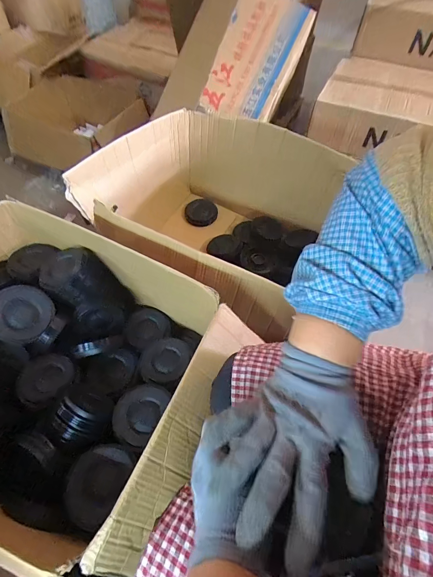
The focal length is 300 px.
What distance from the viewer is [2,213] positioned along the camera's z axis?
2.337 feet

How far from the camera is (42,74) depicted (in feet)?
5.655

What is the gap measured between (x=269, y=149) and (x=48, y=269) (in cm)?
72.5

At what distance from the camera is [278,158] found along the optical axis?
3.183 feet

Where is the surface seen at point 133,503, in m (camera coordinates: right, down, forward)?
(-0.113, 0.293, 0.408)

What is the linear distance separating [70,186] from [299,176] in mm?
707

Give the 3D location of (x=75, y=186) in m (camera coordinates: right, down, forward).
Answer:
(-0.380, -0.275, 0.812)

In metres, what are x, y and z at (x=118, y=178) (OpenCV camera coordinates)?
(-0.300, -0.337, 0.918)

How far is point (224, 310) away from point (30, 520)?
46.0cm

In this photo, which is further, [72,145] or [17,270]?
[72,145]

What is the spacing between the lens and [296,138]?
2.875 ft

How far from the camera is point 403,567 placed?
0.175 metres

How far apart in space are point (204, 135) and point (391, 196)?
833 millimetres

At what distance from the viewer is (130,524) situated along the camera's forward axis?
405 millimetres

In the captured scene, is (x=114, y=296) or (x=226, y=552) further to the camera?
(x=114, y=296)

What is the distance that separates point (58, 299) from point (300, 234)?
77.0cm

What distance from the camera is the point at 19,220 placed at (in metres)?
0.732

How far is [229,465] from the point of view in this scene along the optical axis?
8.95 inches

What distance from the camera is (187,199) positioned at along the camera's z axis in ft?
3.988

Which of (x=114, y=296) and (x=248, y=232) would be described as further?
(x=248, y=232)

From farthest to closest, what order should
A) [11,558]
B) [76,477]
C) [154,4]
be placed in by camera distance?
[154,4]
[76,477]
[11,558]

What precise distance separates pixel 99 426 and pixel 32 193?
1.473 meters

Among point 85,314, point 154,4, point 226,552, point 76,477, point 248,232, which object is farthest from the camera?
point 154,4
